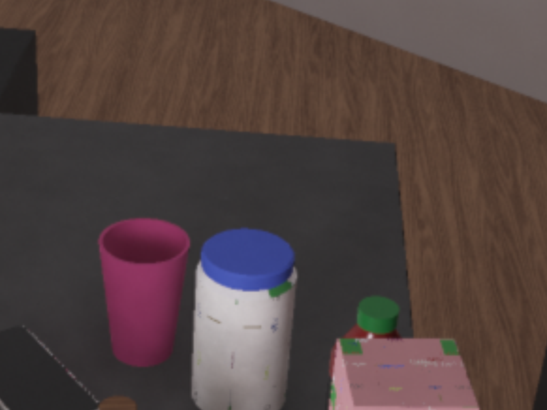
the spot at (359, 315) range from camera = 93.3 cm.
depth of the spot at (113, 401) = 99.3 cm.
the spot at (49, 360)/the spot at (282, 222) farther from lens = The spot at (282, 222).
